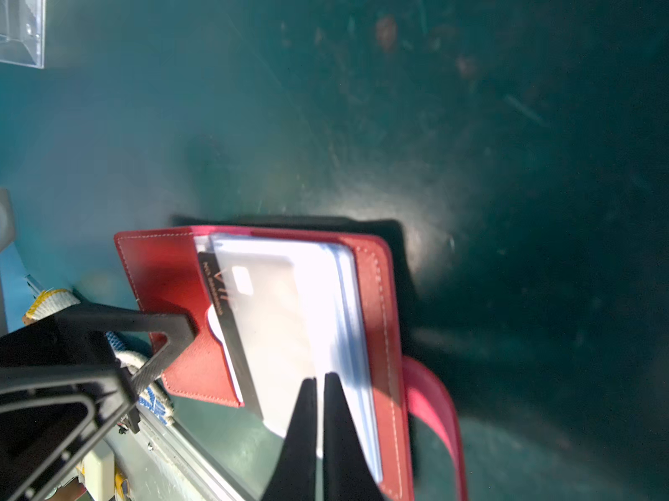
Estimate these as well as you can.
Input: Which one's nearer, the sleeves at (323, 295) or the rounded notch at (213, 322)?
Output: The sleeves.
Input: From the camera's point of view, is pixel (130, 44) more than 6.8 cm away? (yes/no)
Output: Yes.
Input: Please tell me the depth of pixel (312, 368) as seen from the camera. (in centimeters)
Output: 11.0 cm.
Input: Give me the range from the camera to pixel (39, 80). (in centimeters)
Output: 16.9 cm.
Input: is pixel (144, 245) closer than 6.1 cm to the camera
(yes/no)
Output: No.
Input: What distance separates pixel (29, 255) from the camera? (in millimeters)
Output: 399 mm.
